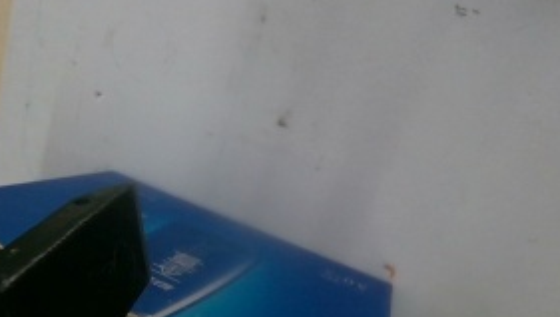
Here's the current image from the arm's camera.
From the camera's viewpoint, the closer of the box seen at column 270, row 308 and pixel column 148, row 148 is the box seen at column 270, row 308.
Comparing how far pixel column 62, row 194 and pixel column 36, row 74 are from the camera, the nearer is pixel column 62, row 194.
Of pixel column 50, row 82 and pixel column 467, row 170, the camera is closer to pixel column 467, row 170.
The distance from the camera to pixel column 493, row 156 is 286 millimetres.
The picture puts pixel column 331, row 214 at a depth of 320 millimetres.
